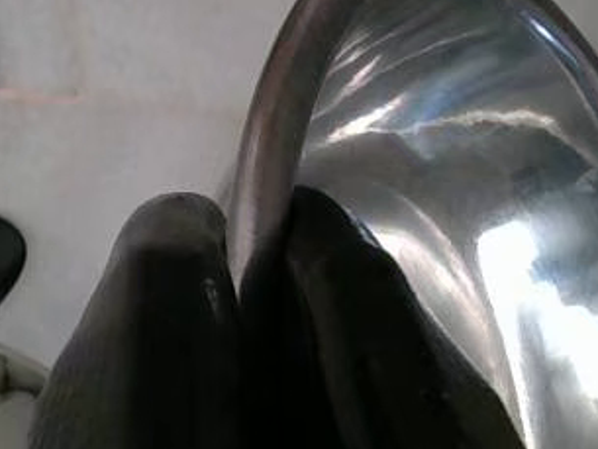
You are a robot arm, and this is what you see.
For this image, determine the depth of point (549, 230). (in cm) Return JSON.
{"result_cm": 20.8}
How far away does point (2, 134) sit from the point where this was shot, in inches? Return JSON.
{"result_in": 24.3}
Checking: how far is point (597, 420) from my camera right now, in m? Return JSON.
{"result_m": 0.216}
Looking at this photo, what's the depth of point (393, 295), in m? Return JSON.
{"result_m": 0.073}
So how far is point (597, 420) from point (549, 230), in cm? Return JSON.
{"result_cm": 5.0}
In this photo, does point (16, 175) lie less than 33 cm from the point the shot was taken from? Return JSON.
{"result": false}
